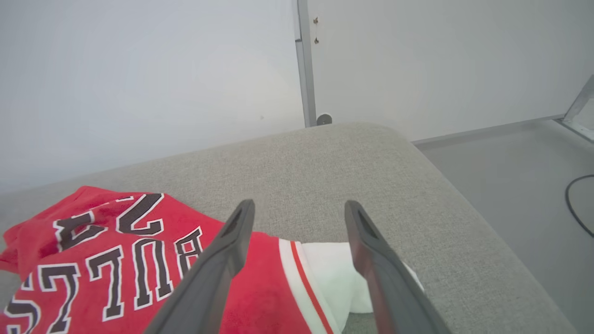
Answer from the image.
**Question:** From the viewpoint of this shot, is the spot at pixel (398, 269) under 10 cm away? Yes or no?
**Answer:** Yes.

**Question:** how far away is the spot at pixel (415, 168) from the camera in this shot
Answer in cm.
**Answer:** About 29.7 cm.

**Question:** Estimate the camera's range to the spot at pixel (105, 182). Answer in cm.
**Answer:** About 33.6 cm.

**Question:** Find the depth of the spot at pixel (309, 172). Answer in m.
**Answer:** About 0.302 m.

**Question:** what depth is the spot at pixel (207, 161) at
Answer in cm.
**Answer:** About 34.2 cm.

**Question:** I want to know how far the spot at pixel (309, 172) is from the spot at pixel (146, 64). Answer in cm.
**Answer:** About 36.6 cm.

